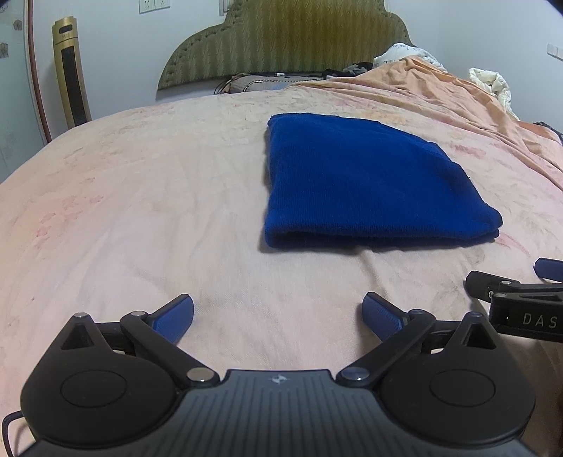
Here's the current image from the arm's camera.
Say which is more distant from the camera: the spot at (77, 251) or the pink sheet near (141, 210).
The pink sheet near (141, 210).

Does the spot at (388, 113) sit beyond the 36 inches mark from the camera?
No.

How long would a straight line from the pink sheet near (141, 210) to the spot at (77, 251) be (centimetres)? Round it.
~7 centimetres.

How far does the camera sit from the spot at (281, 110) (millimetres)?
~469 millimetres.

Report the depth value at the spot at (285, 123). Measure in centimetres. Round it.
~28 centimetres.

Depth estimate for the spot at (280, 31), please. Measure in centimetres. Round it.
~118 centimetres.

